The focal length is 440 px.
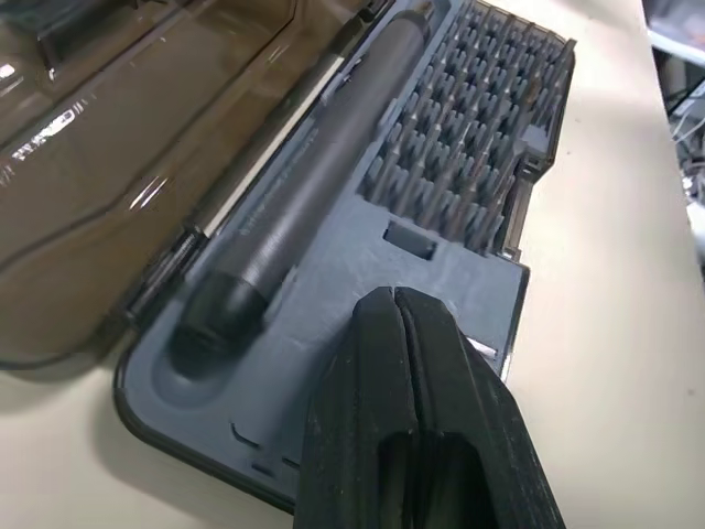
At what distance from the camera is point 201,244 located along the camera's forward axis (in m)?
0.105

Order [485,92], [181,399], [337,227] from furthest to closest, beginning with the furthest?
[485,92] → [337,227] → [181,399]

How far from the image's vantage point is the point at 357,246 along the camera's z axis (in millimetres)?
112

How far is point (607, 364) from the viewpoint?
129 millimetres

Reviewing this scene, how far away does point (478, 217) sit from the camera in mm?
124

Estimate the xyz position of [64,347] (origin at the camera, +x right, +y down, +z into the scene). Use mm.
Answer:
(-62, 18, 93)

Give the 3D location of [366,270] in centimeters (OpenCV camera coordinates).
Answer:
(0.3, 0.1, 10.9)

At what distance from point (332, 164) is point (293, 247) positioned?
28mm

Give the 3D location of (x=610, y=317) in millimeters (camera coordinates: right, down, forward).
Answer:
(83, 17, 138)

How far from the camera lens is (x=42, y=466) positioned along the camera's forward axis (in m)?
0.089

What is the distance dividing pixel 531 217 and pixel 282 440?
0.116 meters

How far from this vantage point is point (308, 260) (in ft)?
0.352

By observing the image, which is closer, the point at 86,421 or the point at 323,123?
the point at 86,421

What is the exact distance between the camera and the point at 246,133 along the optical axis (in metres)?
0.130

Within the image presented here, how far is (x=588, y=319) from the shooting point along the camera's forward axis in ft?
0.447

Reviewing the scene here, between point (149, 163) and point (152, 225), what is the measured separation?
1.9 centimetres

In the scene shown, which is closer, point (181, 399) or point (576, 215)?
point (181, 399)

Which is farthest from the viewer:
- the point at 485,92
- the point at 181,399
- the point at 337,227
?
the point at 485,92

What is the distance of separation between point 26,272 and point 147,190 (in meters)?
0.032

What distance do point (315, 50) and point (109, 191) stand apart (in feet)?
0.301

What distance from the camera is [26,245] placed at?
94mm

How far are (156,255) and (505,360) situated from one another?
87mm

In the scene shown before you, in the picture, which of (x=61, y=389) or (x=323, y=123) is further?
(x=323, y=123)
